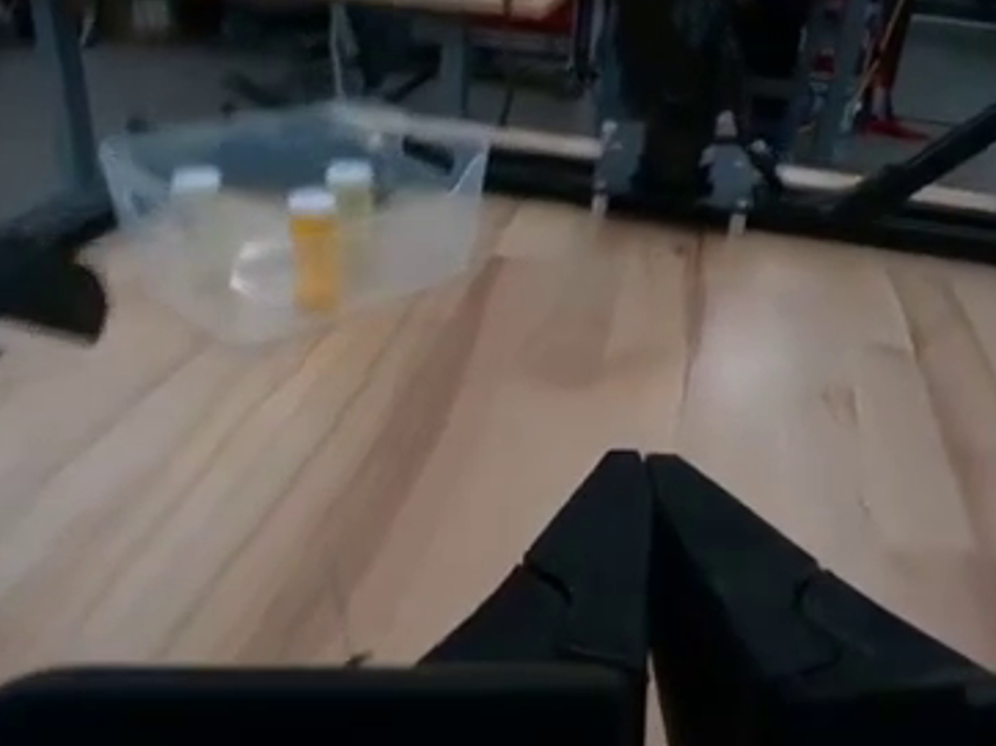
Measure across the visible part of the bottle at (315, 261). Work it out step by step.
Real span ≈ 6.9 cm
Edges: (315, 188), (315, 312)
Span in the image = 312 - 188 = 124 px
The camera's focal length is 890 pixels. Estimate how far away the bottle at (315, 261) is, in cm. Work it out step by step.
Depth = focal length × real span / span in the image = 890 × 6.9 / 124 = 49.5 cm
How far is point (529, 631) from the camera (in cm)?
6.4
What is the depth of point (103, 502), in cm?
35.6
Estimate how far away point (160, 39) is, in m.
4.264
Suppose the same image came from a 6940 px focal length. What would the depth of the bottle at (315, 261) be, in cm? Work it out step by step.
Depth = focal length × real span / span in the image = 6940 × 6.9 / 124 = 386.2 cm
